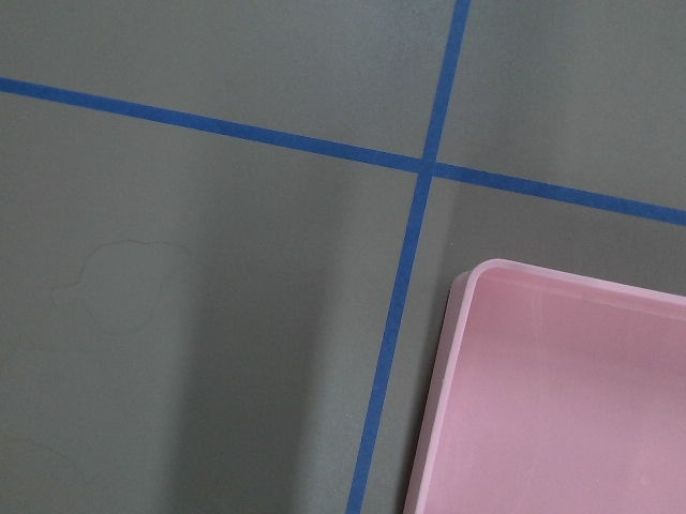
Prompt: Checking: how far is the spot at [600, 420] from my camera right now, in millimeters? Answer in JSON.
Response: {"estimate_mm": 338}

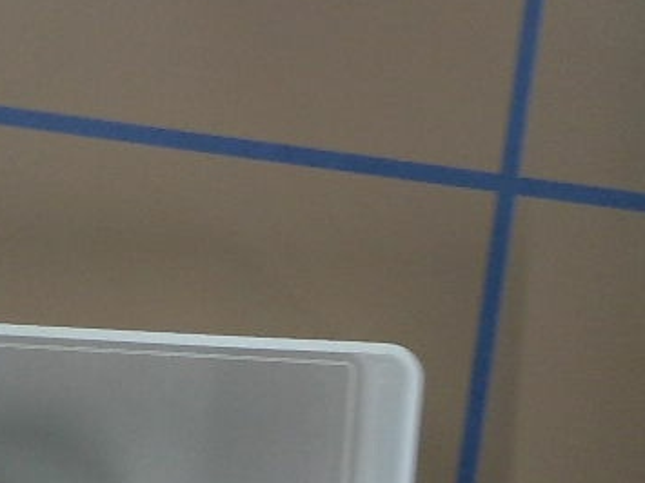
Prompt: Checking: how far is the spot at [446, 186] from my camera right now, in millimeters? Answer in JSON.
Response: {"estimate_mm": 436}

